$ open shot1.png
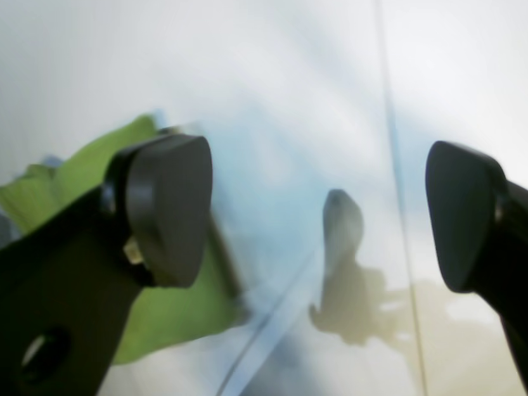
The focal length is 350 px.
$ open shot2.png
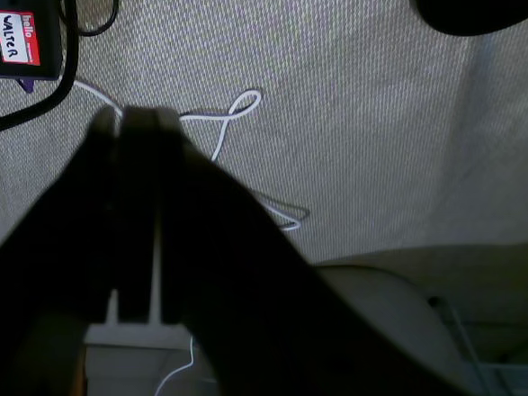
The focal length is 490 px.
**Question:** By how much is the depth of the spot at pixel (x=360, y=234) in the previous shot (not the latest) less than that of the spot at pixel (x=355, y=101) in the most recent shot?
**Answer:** 27.4 inches

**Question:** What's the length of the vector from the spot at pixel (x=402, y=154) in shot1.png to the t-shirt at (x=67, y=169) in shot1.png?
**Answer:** 11.6 inches

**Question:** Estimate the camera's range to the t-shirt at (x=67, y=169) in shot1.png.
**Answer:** 13.5 inches

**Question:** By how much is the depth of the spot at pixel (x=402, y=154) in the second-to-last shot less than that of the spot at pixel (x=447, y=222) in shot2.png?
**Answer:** 41.6 inches

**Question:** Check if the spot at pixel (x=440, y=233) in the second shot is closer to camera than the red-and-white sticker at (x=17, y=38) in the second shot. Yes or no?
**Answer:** no

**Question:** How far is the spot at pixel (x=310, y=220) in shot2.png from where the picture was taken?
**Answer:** 45.4 inches

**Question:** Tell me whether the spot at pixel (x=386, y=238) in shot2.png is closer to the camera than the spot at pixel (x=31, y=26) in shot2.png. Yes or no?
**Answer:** no

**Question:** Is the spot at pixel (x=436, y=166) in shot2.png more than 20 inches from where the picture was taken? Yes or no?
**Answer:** yes

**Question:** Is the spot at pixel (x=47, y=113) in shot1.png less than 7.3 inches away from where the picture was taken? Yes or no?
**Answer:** no

